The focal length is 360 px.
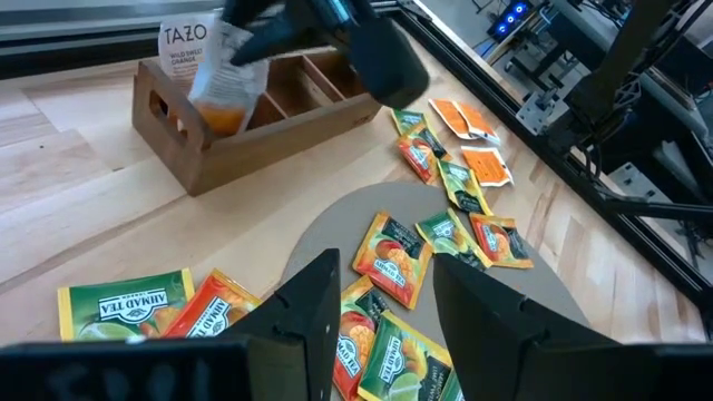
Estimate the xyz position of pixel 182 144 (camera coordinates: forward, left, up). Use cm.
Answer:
(24.5, 12.1, 4.0)

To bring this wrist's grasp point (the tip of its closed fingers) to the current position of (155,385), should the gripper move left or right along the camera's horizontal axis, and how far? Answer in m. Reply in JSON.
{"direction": "left", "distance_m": 0.031}

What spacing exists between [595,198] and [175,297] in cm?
64.5

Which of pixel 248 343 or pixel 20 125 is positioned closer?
pixel 248 343

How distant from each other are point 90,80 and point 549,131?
0.63 meters

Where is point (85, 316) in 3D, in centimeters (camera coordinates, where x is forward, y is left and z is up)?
(18.5, 14.2, -5.9)

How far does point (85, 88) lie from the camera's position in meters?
0.27

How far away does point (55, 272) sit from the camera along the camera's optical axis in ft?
0.65

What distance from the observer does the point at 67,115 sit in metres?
0.25

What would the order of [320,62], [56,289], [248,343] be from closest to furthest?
[248,343], [56,289], [320,62]

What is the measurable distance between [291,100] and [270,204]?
0.12 metres

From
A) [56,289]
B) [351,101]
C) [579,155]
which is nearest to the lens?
[56,289]

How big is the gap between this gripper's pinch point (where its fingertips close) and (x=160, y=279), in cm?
17.0

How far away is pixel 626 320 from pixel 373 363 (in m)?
0.40

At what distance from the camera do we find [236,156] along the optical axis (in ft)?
0.87

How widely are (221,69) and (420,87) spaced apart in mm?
136

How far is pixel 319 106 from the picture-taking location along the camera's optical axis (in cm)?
36.2

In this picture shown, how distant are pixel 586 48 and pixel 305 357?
39.46 inches

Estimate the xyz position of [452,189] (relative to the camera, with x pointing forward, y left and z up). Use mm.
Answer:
(425, -110, 16)

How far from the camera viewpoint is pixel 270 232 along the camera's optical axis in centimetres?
27.9

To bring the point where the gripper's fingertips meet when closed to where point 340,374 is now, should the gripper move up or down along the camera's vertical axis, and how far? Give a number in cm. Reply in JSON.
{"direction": "down", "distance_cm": 9.4}

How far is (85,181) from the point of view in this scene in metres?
0.23

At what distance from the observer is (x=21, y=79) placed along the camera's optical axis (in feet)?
0.82

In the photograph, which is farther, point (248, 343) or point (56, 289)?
point (56, 289)

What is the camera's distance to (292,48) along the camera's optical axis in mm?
232

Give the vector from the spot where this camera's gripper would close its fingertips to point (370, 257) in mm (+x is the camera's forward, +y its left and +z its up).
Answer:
(198, 1, -27)

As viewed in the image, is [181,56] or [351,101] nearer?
[181,56]
